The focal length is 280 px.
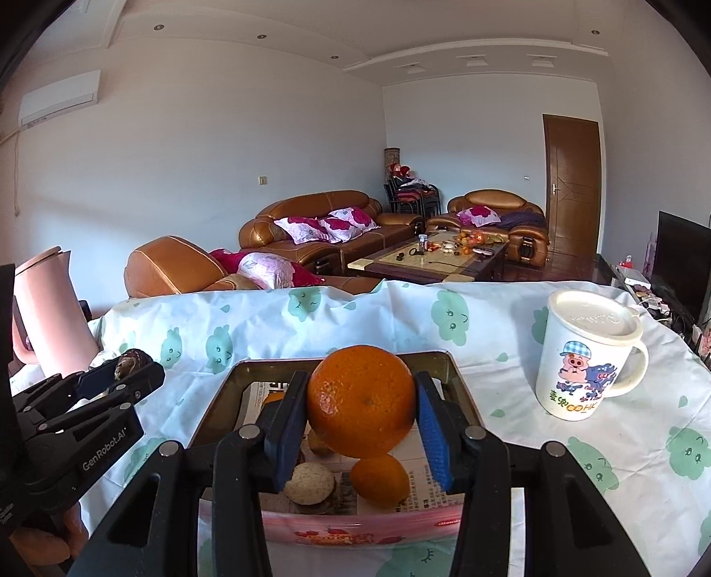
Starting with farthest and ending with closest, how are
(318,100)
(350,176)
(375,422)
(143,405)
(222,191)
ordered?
(350,176) > (318,100) > (222,191) > (143,405) > (375,422)

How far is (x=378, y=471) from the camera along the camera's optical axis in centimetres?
14.3

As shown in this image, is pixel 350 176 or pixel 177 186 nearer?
pixel 177 186

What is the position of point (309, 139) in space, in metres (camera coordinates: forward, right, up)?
(3.096, -0.568, 1.853)

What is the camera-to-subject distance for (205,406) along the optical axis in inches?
9.49

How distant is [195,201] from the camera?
7.138 feet

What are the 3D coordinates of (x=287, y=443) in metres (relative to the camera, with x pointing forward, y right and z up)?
(0.071, -0.020, -0.045)

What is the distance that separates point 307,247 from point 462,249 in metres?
1.192

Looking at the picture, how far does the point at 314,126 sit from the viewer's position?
3112 millimetres

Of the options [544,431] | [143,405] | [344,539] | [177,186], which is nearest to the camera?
[344,539]

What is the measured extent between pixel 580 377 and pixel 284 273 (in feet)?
4.520

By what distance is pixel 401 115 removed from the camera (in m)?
4.016

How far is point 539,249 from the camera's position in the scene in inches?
104.12

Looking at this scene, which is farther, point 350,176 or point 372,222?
point 350,176

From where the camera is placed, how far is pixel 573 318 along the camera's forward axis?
0.178m

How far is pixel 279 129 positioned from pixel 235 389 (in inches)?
126.95

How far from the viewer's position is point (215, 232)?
2.404m

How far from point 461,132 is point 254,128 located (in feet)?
9.759

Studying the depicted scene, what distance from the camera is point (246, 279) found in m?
1.222

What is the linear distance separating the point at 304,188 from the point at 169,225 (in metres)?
1.652

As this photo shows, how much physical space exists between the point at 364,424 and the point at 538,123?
4557 mm

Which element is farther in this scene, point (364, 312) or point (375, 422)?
point (364, 312)

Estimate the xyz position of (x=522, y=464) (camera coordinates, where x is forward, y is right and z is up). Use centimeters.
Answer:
(5.7, 4.7, -4.9)
